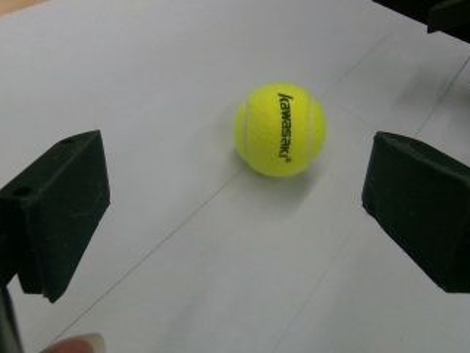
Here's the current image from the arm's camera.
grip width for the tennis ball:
2.4 inches
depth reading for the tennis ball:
8.0 inches
